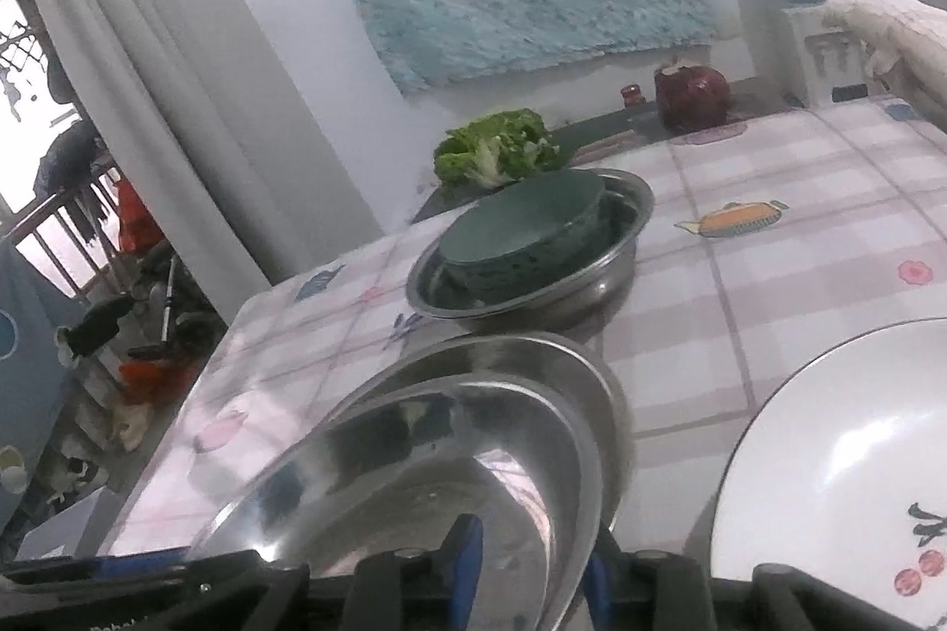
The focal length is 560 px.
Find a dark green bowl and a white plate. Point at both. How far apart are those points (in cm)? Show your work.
Dark green bowl: at (526, 234), depth ~ 33.1 cm
White plate: at (927, 444), depth ~ 18.4 cm
Difference across the image ~ 20.0 cm
Depth difference = 33.1 - 18.4 = 14.7 cm
Total distance = sqrt(difference across the image**2 + depth difference**2) = sqrt(20.0**2 + 14.7**2) = 24.8 cm
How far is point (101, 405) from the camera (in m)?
2.020
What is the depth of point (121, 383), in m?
1.943
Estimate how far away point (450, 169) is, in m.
0.705
